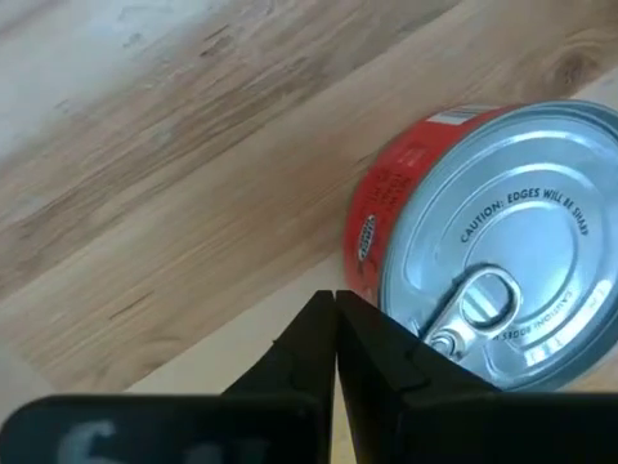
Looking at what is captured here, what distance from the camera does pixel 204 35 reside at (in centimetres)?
10.5

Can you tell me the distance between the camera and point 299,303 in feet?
0.438

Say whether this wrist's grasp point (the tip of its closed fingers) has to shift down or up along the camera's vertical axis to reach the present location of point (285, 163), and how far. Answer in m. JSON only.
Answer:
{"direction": "up", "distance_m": 0.040}

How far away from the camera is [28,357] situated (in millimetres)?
118

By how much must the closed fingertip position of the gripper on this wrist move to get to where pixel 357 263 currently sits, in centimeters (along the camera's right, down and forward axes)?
(0.5, -1.2, 0.5)

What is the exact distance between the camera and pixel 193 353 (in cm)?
13.0

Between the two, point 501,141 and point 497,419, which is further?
point 501,141

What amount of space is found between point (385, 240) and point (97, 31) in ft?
0.281

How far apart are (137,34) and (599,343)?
151 mm

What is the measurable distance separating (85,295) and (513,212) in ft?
0.388

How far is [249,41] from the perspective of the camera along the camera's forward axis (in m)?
0.108

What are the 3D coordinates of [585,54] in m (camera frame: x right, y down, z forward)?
(0.087, -0.056, 0.132)

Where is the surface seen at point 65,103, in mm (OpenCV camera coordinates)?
(-60, -32, 101)

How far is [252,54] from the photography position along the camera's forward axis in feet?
0.357

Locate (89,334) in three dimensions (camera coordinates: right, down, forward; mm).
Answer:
(-64, 30, 120)

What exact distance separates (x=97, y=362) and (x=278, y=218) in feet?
0.229

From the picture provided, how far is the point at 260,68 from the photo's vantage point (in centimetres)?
11.0

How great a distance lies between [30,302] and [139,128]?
0.058 meters

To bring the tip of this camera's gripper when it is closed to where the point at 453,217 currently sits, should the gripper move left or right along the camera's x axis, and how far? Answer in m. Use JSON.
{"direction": "right", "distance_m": 0.028}

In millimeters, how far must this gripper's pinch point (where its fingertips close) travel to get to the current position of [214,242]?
41

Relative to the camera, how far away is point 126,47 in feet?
0.332

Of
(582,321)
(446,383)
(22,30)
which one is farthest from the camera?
(582,321)

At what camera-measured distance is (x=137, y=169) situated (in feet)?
0.361

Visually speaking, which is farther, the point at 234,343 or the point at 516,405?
the point at 234,343

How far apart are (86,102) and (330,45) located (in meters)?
0.064

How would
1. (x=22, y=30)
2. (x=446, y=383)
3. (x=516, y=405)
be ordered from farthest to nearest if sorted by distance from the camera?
1. (x=22, y=30)
2. (x=446, y=383)
3. (x=516, y=405)
